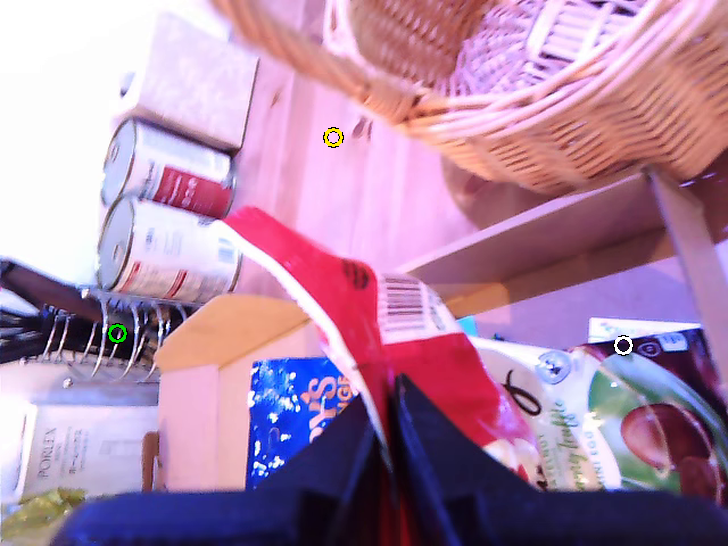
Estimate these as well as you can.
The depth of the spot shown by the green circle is 52.2 cm.
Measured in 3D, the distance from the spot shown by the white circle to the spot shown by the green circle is 47.6 cm.
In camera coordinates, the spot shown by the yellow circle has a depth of 47.5 cm.
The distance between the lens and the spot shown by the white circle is 21.1 cm.
